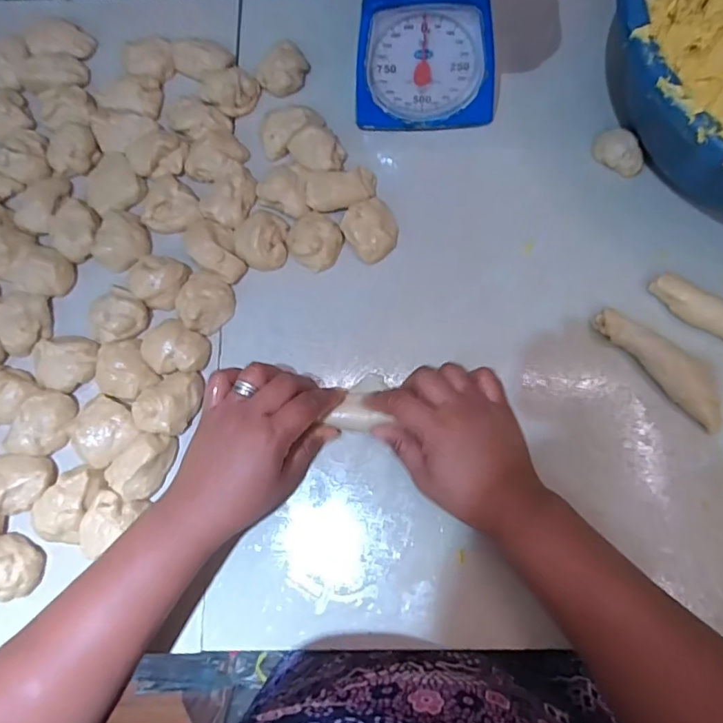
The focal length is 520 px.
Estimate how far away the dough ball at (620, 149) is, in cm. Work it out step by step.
Endpoints: (591, 153), (642, 153)
True size ~ 4.5 cm
Size in pixels = 642 - 591 = 51 px
Depth = focal length * true size / size in pixels = 520 * 4.5 / 51 = 45.9 cm
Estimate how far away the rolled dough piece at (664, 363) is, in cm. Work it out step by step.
Endpoints: (597, 312), (722, 422)
True size ~ 13.0 cm
Size in pixels = sqrt((722 - 597)**2 + (422 - 312)**2) = 167 px
Depth = focal length * true size / size in pixels = 520 * 13.0 / 167 = 40.5 cm
